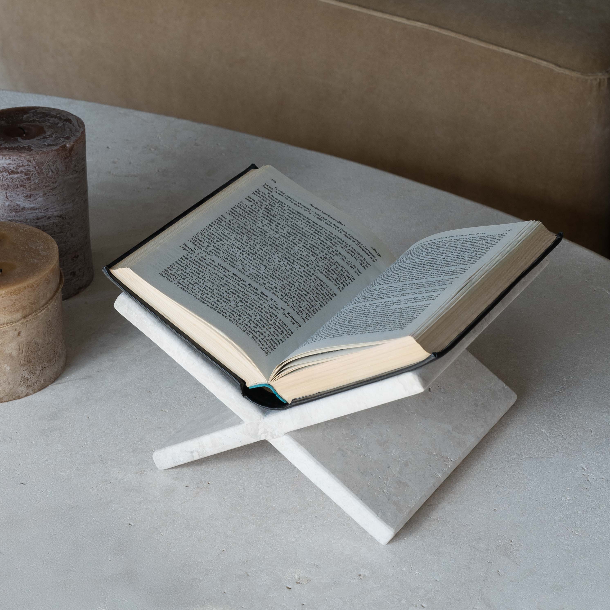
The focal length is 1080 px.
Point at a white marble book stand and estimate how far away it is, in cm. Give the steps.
Position in the image: (349, 427)
Edges: (182, 427), (487, 431)
Span in the image = sqrt((487 - 182)**2 + (431 - 427)**2) = 305 px
True span ~ 21.3 cm
Depth = focal length * true span / span in the image = 1080 * 21.3 / 305 = 75.4 cm
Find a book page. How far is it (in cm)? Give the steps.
Position in the image: (265, 265)
Edges: (137, 274), (391, 255)
Span in the image = sqrt((391 - 137)**2 + (274 - 255)**2) = 255 px
True span ~ 18.9 cm
Depth = focal length * true span / span in the image = 1080 * 18.9 / 255 = 80.0 cm
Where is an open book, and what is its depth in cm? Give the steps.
Position in the image: (318, 287)
Edges: (110, 278), (519, 278)
Span in the image = 519 - 110 = 409 px
True span ~ 28.7 cm
Depth = focal length * true span / span in the image = 1080 * 28.7 / 409 = 75.8 cm
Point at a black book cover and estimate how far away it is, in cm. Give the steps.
Position in the image: (263, 394)
Edges: (102, 269), (468, 332)
Span in the image = sqrt((468 - 102)**2 + (332 - 269)**2) = 371 px
True span ~ 25.1 cm
Depth = focal length * true span / span in the image = 1080 * 25.1 / 371 = 73.1 cm
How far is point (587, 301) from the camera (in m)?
0.962
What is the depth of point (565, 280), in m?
0.991
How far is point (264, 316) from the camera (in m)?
0.754
